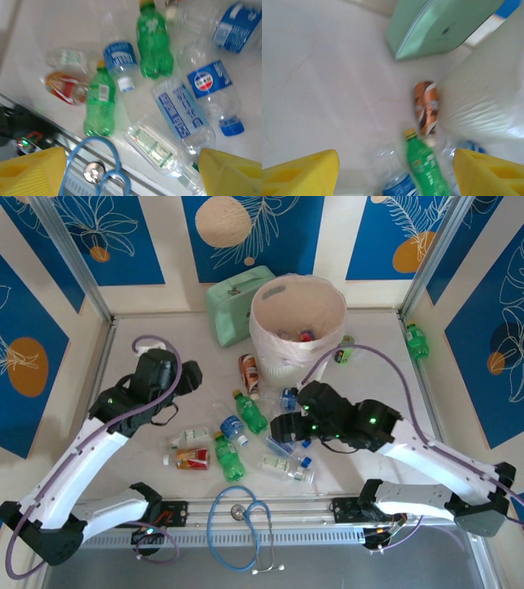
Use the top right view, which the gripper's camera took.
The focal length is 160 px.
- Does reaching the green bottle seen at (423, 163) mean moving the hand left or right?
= right
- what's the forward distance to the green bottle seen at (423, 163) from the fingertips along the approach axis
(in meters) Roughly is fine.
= 0.17
